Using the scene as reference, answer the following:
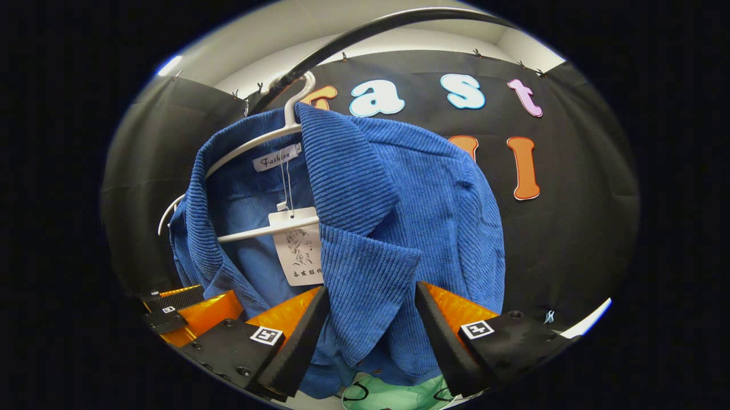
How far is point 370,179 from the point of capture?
143mm

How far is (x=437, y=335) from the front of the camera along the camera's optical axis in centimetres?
7.6

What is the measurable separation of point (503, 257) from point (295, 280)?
25.7 centimetres

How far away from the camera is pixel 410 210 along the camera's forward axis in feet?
0.542

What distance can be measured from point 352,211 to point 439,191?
90 millimetres

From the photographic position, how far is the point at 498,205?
2.081 feet

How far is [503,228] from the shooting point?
0.638 metres

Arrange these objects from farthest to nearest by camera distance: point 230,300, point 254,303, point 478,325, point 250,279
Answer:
point 250,279, point 254,303, point 230,300, point 478,325

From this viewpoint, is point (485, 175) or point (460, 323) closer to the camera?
point (460, 323)

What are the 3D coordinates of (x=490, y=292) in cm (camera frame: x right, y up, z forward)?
(15.2, -11.6, 16.4)

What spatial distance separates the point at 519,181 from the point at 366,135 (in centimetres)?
80.5

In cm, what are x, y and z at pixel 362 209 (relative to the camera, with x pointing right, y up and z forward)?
(-0.3, 0.0, 14.0)

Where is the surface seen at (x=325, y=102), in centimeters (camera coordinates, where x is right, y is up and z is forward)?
(-19.1, 56.8, 70.9)

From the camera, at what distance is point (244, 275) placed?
0.574 feet

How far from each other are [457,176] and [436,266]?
10.4 cm

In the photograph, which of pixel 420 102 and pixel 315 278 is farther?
pixel 420 102

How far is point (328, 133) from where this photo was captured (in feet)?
0.462

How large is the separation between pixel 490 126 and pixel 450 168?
74.4 centimetres

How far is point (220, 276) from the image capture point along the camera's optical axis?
130 mm

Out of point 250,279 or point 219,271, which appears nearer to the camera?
point 219,271

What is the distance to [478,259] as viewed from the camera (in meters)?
0.161

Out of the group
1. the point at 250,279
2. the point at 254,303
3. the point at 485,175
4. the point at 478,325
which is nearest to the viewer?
the point at 478,325
